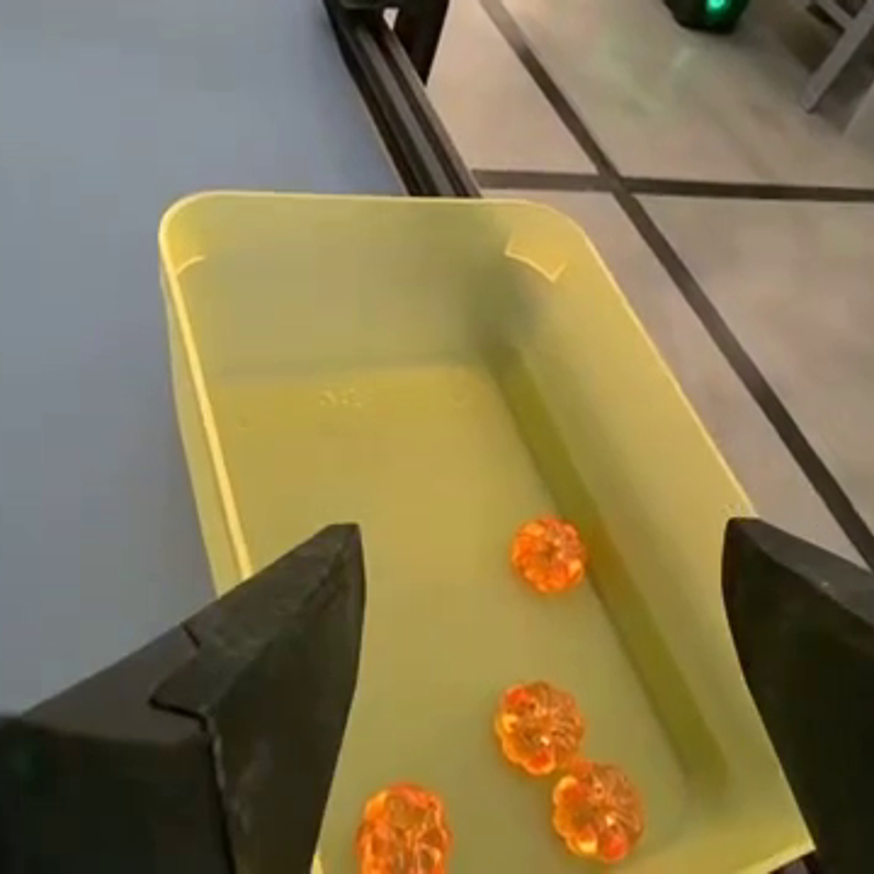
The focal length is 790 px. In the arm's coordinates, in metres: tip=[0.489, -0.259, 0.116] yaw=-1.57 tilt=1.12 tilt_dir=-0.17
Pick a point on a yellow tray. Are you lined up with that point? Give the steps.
Yellow tray: at (350, 413)
Where the gripper would land if lowered straight down: (353, 807)
Offset right in the image ≈ -0.013 m
Offset up in the image ≈ 0.120 m
Image right, in the arm's axes = (cos(yaw), sin(yaw)) = (cos(-1.57), sin(-1.57)) = (0.001, -1.000)
Image up, in the arm's axes = (-sin(yaw), cos(yaw)) = (1.000, 0.001)
Move = offset right · image right + offset up · image up = -0.013 · (0.001, -1.000) + 0.120 · (1.000, 0.001) = (0.120, 0.013) m
Target = tip + move = (0.489, -0.259) + (0.120, 0.013) = (0.609, -0.246) m
Distance to move = √(0.120² + 0.013²) = 0.121 m
Lined up (within 0.02 m)? 0.121 ≥ 0.02, so no
